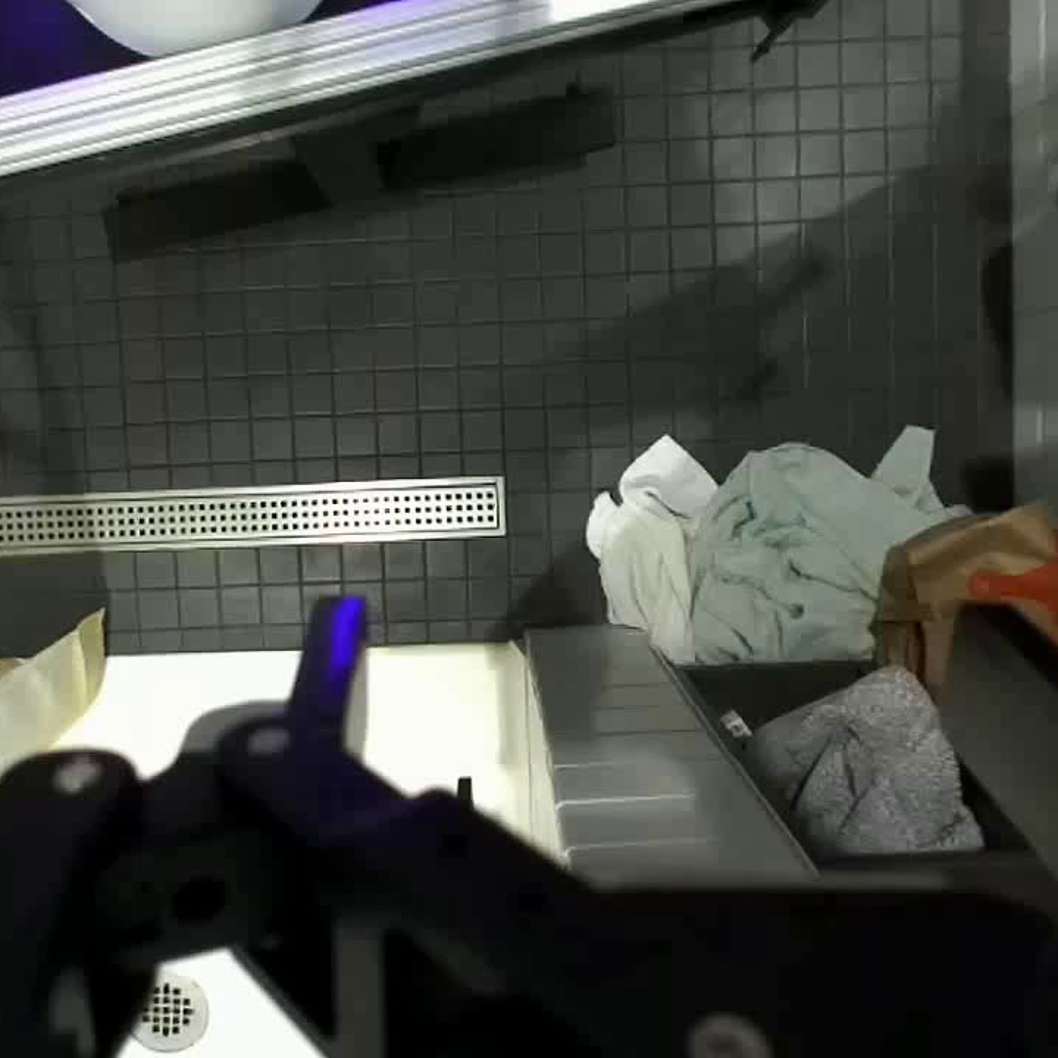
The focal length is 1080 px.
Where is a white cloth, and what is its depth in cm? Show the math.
Pixel: (639, 531)
Opposite edges: (587, 538), (686, 551)
Apparent size = sqrt((686 - 587)**2 + (551 - 538)**2) = 100 px
Real size ~ 12.1 cm
Distance from the camera = focal length * real size / apparent size = 1080 * 12.1 / 100 = 130.7 cm
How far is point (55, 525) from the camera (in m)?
1.376
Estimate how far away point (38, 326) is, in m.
1.357
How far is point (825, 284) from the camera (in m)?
1.304
